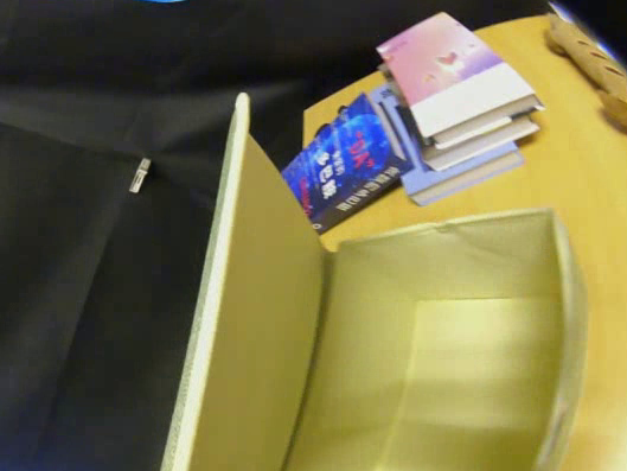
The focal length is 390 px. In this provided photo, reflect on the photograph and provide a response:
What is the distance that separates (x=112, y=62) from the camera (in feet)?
2.311

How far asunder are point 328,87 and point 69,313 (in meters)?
0.837

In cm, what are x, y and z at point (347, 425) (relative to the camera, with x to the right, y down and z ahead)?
(4.5, 19.7, 33.1)

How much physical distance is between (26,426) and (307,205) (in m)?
0.774

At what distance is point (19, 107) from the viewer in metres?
0.728

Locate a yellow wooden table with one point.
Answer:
[614,205]

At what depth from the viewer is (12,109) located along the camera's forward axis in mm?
722

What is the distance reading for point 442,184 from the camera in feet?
1.591

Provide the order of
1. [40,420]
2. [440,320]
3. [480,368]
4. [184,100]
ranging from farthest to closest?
[184,100]
[40,420]
[440,320]
[480,368]

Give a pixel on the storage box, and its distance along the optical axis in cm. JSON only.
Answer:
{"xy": [436, 407], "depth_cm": 36.8}

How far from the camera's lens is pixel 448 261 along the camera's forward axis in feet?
1.107

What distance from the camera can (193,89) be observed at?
2.737 ft

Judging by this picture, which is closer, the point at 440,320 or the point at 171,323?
the point at 440,320

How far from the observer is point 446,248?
31.7cm

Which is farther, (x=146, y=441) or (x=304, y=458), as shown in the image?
(x=146, y=441)

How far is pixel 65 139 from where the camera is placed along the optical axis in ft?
2.700

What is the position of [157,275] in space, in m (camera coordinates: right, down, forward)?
(-0.373, 0.106, 0.874)

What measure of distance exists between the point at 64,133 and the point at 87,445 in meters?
0.886

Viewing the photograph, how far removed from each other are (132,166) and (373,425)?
0.888m
